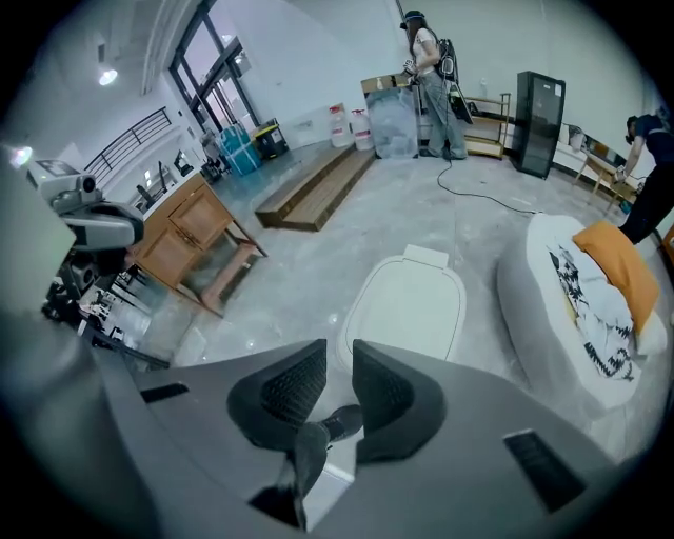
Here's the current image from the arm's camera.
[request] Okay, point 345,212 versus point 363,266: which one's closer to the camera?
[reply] point 363,266
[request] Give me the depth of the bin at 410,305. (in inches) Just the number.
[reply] 11.3
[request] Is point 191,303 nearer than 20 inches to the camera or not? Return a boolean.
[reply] False
